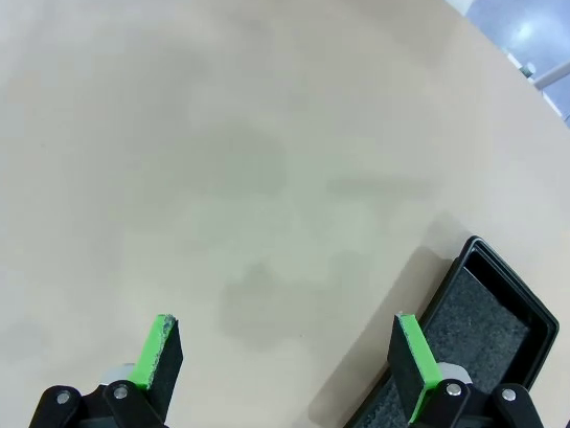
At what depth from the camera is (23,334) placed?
0.217 metres

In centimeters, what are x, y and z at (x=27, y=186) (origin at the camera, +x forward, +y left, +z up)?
(23.2, 18.9, 2.0)

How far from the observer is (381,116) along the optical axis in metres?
0.291

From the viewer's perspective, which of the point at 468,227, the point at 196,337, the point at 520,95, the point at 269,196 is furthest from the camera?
the point at 520,95

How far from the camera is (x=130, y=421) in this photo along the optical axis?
0.243 ft

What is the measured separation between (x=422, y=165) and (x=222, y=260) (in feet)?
0.571

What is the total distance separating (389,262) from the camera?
0.275 metres

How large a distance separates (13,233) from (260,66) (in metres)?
0.228

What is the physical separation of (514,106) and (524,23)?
4.397 feet

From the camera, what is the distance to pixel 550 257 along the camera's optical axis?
0.309 meters

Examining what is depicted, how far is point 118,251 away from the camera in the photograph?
0.240 meters

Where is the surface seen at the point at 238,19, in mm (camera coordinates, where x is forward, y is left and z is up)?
(280, 37, 160)

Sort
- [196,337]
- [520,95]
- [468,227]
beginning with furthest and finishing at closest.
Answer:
[520,95] → [468,227] → [196,337]

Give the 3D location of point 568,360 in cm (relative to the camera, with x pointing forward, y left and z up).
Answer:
(30.0, -30.5, -15.6)

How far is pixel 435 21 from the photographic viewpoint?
32.1 cm

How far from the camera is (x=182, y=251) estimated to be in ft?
0.816

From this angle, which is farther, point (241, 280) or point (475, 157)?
point (475, 157)

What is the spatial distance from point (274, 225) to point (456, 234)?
5.97 inches

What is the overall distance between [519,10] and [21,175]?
175.1 cm

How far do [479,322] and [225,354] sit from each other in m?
0.198

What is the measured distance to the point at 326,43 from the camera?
29.2 cm

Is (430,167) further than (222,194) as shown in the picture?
Yes

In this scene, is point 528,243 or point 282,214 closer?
point 282,214
